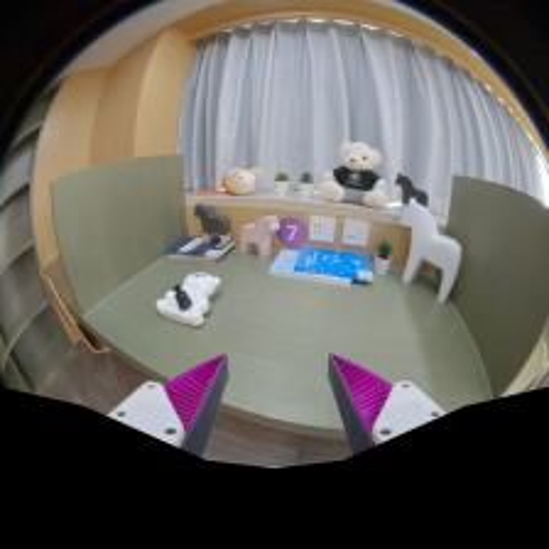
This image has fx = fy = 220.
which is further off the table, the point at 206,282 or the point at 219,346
The point at 206,282
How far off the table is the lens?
About 0.306 m
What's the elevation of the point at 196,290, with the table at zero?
About 0.047 m
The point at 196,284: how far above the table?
About 0.054 m
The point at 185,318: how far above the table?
About 0.024 m
